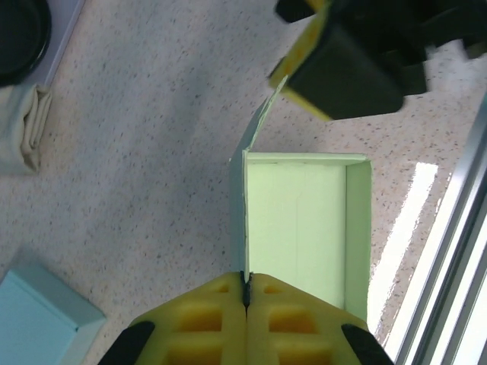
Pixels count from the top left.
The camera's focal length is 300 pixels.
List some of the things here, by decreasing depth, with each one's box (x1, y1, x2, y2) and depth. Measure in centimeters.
- black round lid: [0, 0, 51, 87], 37.1 cm
- beige folded cloth: [0, 85, 52, 175], 32.7 cm
- light blue box: [0, 265, 106, 365], 30.0 cm

